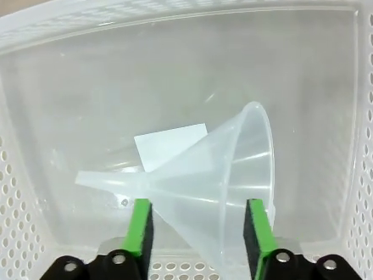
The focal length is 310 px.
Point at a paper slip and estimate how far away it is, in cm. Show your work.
Position in the image: (172, 142)
Opposite edges: (140, 155), (206, 136)
Size in the image = √((206 − 140)² + (155 − 136)²) = 69 px
Actual size ≈ 4.9 cm
Distance from the camera = focal length × actual size / size in the image = 310 × 4.9 / 69 = 22.0 cm
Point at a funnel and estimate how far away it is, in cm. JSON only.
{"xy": [214, 164], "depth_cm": 21.2}
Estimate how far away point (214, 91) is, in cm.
19.5
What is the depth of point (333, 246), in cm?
23.0
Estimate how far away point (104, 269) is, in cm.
10.2
